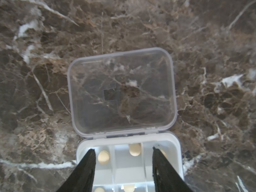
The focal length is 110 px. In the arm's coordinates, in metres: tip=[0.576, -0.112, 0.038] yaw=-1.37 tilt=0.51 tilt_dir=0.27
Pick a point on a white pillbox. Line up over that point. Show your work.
White pillbox: pixel (129, 165)
Going straight down, the gripper lands at: (123, 147)
Error right in the picture ~ 0.004 m
Error up in the picture ~ -0.018 m
Picture right, in the arm's axes = (cos(yaw), sin(yaw)) = (cos(-1.37), sin(-1.37)) = (0.199, -0.980)
Picture up, in the arm's axes = (-sin(yaw), cos(yaw)) = (0.980, 0.199)
Move = error right * picture right + error up * picture up = 0.004 * (0.199, -0.980) + (-0.018) * (0.980, 0.199) = (-0.017, -0.008) m
Goal = tip + move = (0.576, -0.112) + (-0.017, -0.008) = (0.559, -0.120) m
Length of the move = sqrt((-0.017)**2 + (-0.008)**2) = 0.019 m
Lined up before moving (within 0.02 m)? 0.019 < 0.02, so yes
